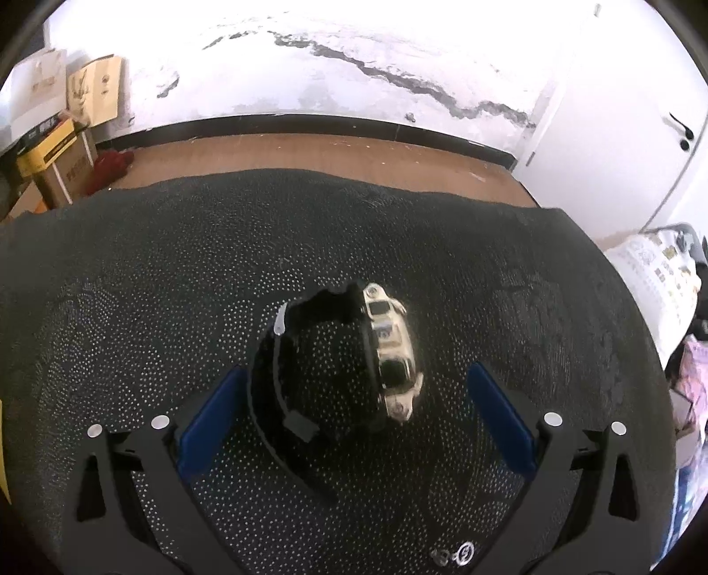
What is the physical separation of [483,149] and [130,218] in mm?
1705

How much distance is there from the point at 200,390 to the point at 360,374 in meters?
0.076

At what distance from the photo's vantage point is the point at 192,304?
0.126 metres

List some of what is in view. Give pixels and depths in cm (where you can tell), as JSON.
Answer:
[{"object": "small silver ring", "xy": [463, 552]}, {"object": "dark patterned cloth", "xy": [176, 274], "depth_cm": 13.3}, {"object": "gold case", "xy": [390, 354], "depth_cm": 8.4}]

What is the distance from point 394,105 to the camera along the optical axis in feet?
3.660

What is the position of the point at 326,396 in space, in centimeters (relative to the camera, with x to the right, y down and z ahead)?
(-1.2, 4.9, 11.4)

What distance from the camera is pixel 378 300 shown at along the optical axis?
9.7 centimetres

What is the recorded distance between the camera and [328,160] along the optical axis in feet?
3.471

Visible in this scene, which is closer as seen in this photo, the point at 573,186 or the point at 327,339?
the point at 327,339

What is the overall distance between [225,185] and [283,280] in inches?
4.13

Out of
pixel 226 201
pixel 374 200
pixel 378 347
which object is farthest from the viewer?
pixel 374 200

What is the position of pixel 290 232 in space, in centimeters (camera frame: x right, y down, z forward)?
(-4.1, -3.4, 16.6)

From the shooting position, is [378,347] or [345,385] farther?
[345,385]

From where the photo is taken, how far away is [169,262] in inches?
5.38

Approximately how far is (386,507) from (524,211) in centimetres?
30.3

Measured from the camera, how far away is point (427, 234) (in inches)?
7.48

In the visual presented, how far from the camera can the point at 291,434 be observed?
0.270ft

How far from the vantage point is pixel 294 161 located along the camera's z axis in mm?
1017
